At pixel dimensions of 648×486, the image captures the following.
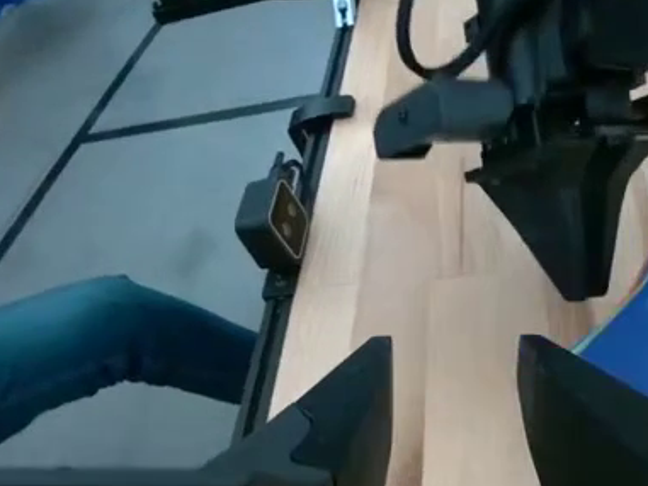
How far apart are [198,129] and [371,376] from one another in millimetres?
2390

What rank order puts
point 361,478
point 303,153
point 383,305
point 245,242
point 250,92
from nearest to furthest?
point 361,478 → point 383,305 → point 245,242 → point 303,153 → point 250,92

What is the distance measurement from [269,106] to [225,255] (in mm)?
792

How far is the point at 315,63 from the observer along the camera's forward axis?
2416 millimetres

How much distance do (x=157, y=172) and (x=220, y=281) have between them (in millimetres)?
734

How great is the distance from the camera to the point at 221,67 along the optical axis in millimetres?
2686

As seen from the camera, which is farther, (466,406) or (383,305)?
(383,305)

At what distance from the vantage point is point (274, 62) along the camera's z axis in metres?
2.55

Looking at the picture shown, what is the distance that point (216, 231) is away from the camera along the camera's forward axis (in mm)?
1880

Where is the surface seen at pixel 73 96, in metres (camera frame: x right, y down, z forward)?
(-1.249, -0.742, 3.011)

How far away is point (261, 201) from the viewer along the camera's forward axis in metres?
0.37

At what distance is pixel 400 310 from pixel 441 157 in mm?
139

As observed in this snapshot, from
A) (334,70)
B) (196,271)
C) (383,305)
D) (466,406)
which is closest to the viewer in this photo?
(466,406)

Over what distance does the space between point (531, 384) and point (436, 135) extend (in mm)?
137

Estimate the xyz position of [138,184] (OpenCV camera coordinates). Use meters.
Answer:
(-0.700, -0.223, 2.241)

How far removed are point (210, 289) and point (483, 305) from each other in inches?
57.43

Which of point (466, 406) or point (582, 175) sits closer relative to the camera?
point (582, 175)

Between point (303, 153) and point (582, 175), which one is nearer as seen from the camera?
point (582, 175)

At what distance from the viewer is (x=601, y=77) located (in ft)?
0.77

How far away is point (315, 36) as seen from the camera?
2590 millimetres

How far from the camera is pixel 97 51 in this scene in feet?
10.89

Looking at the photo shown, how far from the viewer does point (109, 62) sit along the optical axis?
316.0 cm

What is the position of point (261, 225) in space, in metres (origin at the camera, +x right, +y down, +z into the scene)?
(-0.038, -0.011, 0.357)
